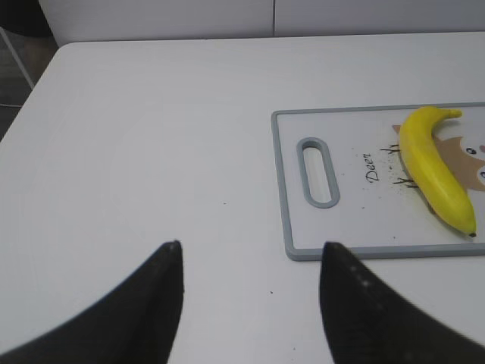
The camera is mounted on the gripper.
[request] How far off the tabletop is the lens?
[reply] The camera is at 34.8 centimeters.
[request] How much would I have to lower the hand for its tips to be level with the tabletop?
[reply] The tips are 23.7 centimeters up.
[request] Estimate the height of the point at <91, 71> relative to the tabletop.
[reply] It's 0.0 centimeters up.
